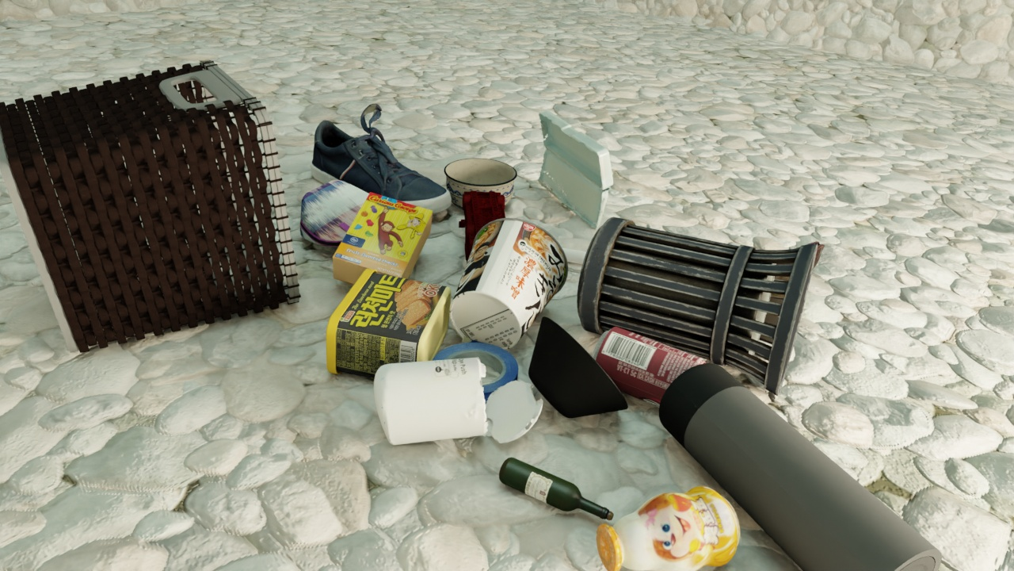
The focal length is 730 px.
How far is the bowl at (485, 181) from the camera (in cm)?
116.1
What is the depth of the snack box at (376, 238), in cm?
94.3
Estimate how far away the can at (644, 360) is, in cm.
76.3
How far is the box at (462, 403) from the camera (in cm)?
69.4
